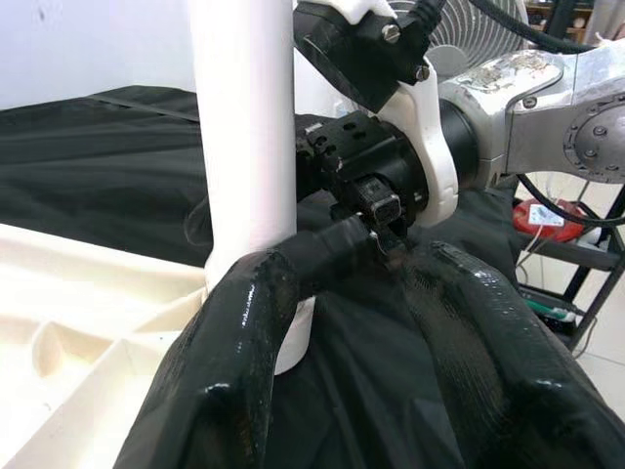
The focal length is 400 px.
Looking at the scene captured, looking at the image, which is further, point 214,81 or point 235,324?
point 214,81

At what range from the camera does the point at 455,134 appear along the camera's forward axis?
17.8 centimetres

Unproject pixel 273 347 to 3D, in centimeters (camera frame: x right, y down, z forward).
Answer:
(-0.8, 2.1, 7.3)

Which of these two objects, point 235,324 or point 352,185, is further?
point 352,185

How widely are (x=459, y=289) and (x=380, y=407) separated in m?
0.140

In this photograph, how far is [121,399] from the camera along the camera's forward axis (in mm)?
164

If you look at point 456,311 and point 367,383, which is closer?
point 456,311

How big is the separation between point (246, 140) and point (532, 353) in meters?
0.101

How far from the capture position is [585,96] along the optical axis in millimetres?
169

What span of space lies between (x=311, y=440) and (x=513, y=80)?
186mm

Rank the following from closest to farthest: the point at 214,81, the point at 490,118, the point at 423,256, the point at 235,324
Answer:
1. the point at 235,324
2. the point at 423,256
3. the point at 214,81
4. the point at 490,118

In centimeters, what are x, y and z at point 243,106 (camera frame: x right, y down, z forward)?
(-2.3, -4.0, 12.6)

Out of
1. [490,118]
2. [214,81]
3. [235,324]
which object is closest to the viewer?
[235,324]

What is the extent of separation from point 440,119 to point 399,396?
0.134m

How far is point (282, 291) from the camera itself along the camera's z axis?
0.083 meters

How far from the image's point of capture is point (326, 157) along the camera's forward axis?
6.45 inches

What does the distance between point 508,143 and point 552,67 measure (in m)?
0.037

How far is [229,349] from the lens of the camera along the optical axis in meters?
0.060

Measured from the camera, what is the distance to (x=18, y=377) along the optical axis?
174 millimetres

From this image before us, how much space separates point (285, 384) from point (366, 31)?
0.527ft

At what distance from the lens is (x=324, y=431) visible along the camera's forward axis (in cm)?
18.0

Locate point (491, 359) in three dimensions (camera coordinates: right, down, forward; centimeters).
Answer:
(2.7, 1.9, 6.1)

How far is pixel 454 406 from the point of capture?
0.074 meters
